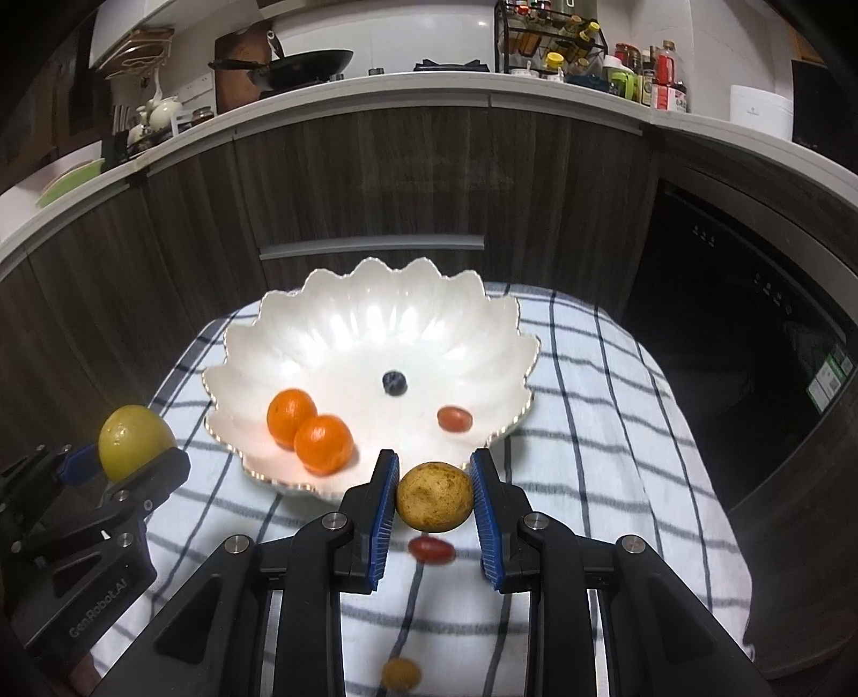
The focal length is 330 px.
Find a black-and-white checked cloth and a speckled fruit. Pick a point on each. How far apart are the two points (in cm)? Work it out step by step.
Black-and-white checked cloth: pixel (603, 453), depth ≈ 24.3 cm
Speckled fruit: pixel (454, 420), depth ≈ 25.7 cm
Gap across the image ≈ 12.8 cm
Depth gap = 25.7 - 24.3 = 1.4 cm
Straight-line distance = √(gap across the image² + depth gap²) = √(12.8² + 1.4²) = 12.9 cm
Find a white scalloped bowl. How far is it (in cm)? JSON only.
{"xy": [328, 337], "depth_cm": 35.2}
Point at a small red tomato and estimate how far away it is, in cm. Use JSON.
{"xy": [430, 550], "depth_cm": 18.9}
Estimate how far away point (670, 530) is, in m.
0.180
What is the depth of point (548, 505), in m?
0.217
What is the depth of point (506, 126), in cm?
53.6
